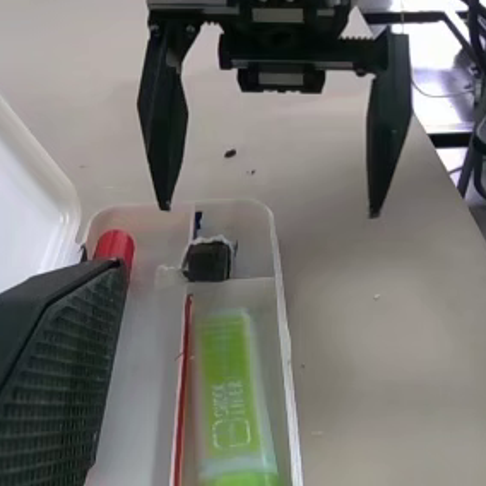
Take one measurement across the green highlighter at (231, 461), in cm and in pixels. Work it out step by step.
True size ≈ 2.4 cm
Opposite edges: (196, 464), (275, 459)
Size in the image = √((275 − 196)² + (464 − 459)²) = 79 px
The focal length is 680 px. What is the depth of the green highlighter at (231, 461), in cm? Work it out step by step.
Depth = focal length × true size / size in the image = 680 × 2.4 / 79 = 20.7 cm
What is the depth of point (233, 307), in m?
0.274
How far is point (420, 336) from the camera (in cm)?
27.4
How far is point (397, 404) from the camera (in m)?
0.245
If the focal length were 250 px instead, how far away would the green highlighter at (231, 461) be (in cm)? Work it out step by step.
Depth = focal length × true size / size in the image = 250 × 2.4 / 79 = 7.6 cm
